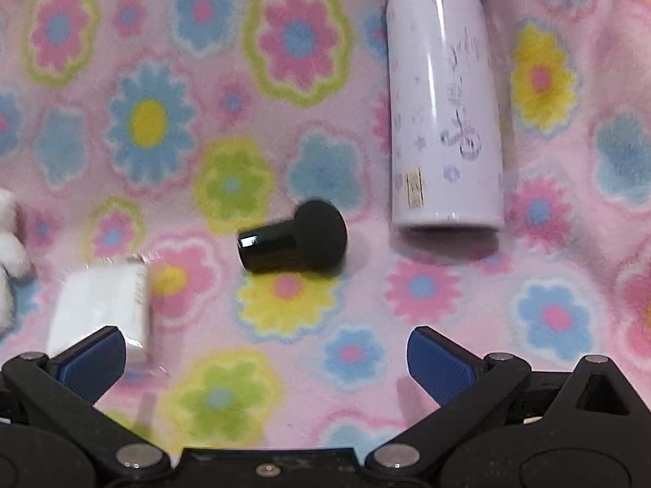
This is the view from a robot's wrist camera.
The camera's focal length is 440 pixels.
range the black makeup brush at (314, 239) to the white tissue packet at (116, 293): 10.1cm
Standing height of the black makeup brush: 3.1cm
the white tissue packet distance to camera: 19.5cm
